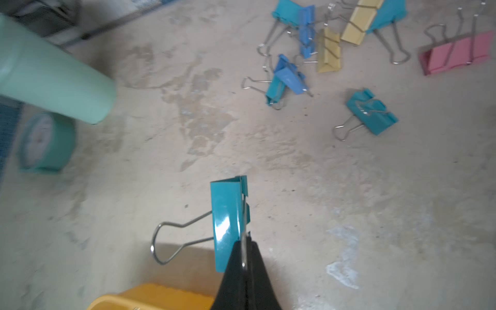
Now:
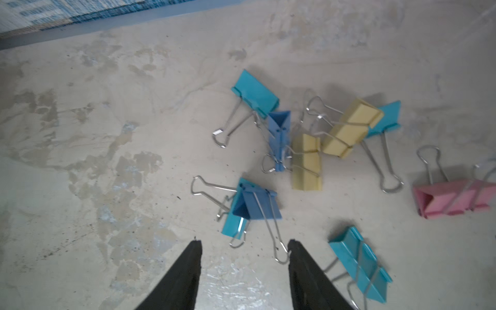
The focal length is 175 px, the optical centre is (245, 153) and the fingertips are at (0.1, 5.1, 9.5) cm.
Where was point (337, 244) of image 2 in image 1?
[352, 102]
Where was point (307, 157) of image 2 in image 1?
[327, 40]
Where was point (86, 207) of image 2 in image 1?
[172, 108]
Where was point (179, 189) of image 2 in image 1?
[234, 87]
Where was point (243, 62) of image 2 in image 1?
out of view
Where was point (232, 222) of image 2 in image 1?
[272, 88]
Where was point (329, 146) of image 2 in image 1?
[345, 31]
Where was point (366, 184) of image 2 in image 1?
[379, 61]
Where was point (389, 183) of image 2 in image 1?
[398, 57]
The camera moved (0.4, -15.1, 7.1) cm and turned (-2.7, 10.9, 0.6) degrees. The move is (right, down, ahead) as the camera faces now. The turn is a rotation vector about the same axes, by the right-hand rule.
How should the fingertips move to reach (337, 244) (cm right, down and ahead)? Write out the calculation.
In image 1: (352, 102)
Lens distortion: small, but non-square pixels can throw off triangulation
Depth ≈ 15.9 cm
Right of the camera ≈ 8.4 cm
Down from the camera ≈ 7.7 cm
Offset = (right, down, depth) - fingertips = (8.4, 7.7, 15.9) - (0.1, 5.1, 9.5) = (8.3, 2.6, 6.4) cm
Between the fingers? no
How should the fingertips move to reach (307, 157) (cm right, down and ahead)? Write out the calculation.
In image 1: (327, 40)
Lens distortion: small, but non-square pixels can throw off triangulation
Depth ≈ 16.8 cm
Right of the camera = (x - centre x) × depth / focal length = (307 - 245) × 16.8 / 175 = 6.0 cm
Down from the camera = (y - centre y) × depth / focal length = (157 - 153) × 16.8 / 175 = 0.4 cm
Offset = (right, down, depth) - fingertips = (6.0, 0.4, 16.8) - (0.1, 5.1, 9.5) = (5.9, -4.7, 7.3) cm
Between the fingers? no
